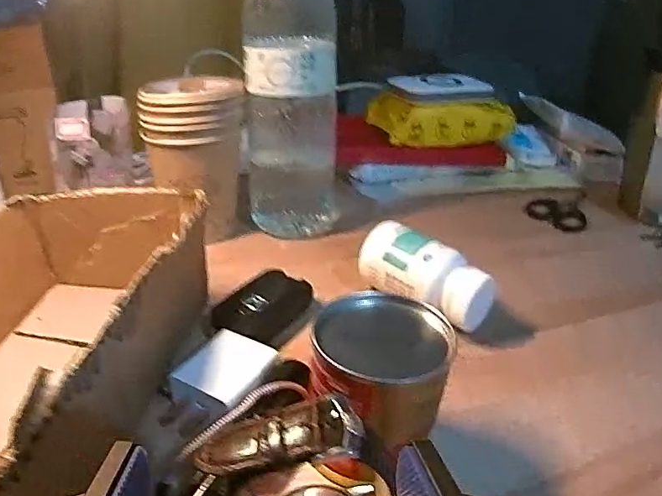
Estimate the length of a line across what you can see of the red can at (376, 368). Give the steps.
Actual span ≈ 4.8 cm
Opposite edges: (312, 349), (443, 388)
Span in the image = √((443 - 312)² + (388 - 349)²) = 137 px
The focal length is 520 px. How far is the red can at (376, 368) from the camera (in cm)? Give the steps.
Distance = focal length · actual span / span in the image = 520 · 4.8 / 137 = 18.2 cm
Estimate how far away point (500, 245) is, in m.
0.367
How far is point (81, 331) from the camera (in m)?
0.280
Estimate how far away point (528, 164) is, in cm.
47.5
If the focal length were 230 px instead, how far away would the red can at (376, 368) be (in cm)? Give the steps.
Distance = focal length · actual span / span in the image = 230 · 4.8 / 137 = 8.1 cm
